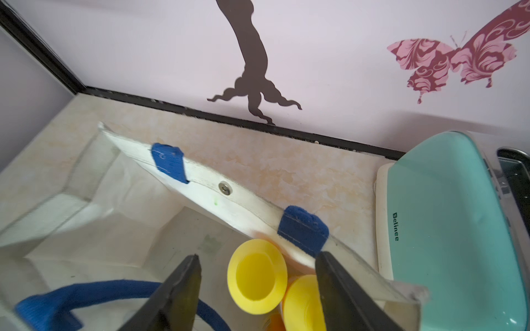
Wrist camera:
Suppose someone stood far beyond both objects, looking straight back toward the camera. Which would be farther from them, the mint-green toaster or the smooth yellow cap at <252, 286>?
the smooth yellow cap
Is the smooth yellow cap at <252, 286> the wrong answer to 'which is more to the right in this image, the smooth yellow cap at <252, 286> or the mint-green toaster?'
yes
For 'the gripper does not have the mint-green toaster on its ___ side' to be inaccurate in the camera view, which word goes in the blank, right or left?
right
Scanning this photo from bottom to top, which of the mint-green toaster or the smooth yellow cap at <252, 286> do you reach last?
the mint-green toaster
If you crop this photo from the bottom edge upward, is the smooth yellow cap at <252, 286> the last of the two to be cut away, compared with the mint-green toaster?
no
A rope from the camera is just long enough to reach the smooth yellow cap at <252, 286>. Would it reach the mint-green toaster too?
no
